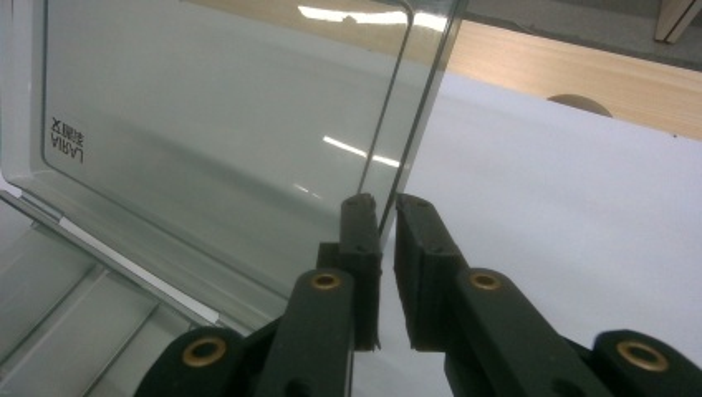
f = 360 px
Depth reading at the spot at pixel column 658, row 57 in mm? Just the number.
Answer:
1216
What depth would a depth sensor at the camera report for the spot at pixel column 557, row 293 in mm? Just the number.
Answer:
168
How long would a straight line from the spot at pixel column 658, row 57 to the spot at pixel column 532, row 108 be in mm? Just the number.
Answer:
1418
Estimate the distance from the camera to the spot at pixel column 532, row 108. Measure in mm. Just the number.
Answer:
231
What's the range from the camera to the spot at pixel column 57, row 315 in mm? Just the number.
Answer:
180
For the log: distance between the spot at pixel column 696, row 247 and the spot at pixel column 43, row 278 in mm? Just the number.
Answer:
315
What's the as-the-crow-flies distance from the spot at pixel column 557, row 293 to the spot at pixel column 654, row 328 in mm? Just the number.
Answer:
40
how far away is the spot at pixel column 43, row 278 from the camera in this shot
Measure in mm. Just the number.
Answer:
172
